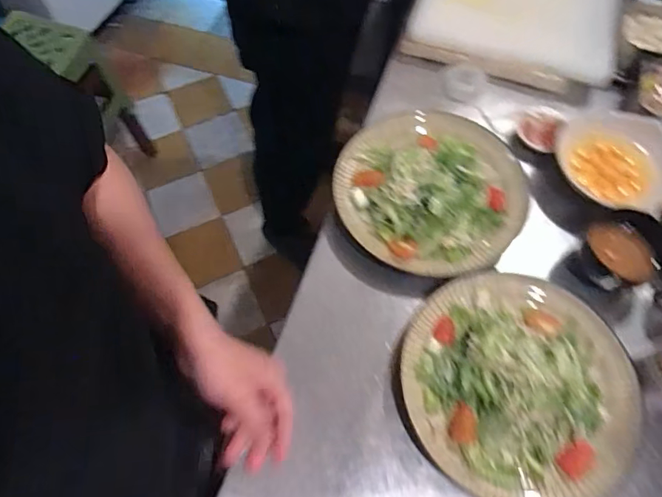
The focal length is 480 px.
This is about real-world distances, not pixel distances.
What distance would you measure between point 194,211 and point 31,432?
1.239 meters

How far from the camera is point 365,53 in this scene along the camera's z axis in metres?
1.495

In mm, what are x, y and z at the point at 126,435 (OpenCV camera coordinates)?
(-151, 137, 360)

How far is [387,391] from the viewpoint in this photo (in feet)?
1.790

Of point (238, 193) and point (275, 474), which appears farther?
point (238, 193)

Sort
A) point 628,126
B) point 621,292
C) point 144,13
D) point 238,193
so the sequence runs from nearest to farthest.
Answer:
point 621,292 → point 628,126 → point 238,193 → point 144,13

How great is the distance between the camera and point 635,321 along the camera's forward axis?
23.07 inches

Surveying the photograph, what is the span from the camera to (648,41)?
694 millimetres

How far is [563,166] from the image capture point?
657 mm

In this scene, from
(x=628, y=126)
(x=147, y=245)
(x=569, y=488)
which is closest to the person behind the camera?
(x=147, y=245)

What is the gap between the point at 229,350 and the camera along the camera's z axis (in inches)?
16.32

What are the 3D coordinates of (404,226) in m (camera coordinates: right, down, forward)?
(0.091, -0.028, 0.600)

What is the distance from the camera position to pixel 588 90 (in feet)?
2.349

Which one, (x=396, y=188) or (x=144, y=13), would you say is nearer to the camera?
(x=396, y=188)

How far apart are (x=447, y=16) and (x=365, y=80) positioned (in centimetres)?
76.2

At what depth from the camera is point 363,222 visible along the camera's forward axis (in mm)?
615

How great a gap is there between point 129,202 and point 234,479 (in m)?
0.310

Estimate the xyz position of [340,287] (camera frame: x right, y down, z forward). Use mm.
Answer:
(11, 48, 601)

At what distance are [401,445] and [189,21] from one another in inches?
70.59

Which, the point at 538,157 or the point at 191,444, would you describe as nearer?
the point at 191,444

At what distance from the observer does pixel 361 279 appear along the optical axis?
0.605m

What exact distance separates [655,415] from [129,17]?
2.032 meters
